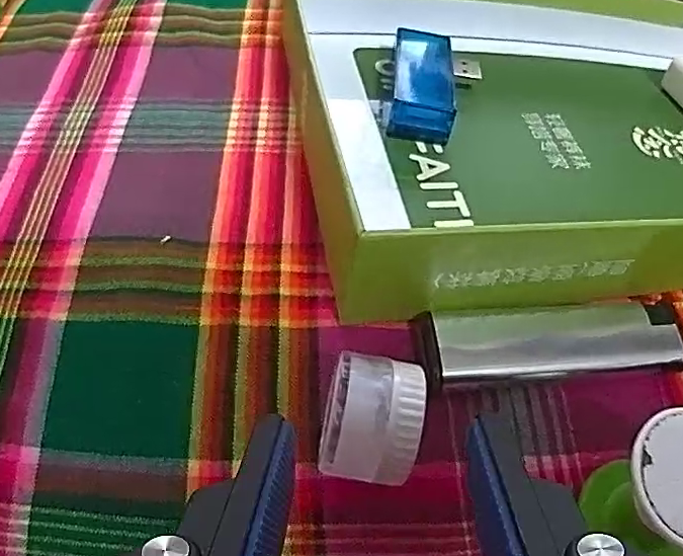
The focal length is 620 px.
### How far from the camera would you say point column 583, row 323 is? Reply in plain English.
Roughly 6.3 inches.

### How far does the camera sit from point column 433, row 405? Reply in plain English.
Point column 433, row 405 sits about 5.9 inches away.

### Camera distance of point column 557, row 315? Reply in plain English.
The camera is 6.3 inches from point column 557, row 315.

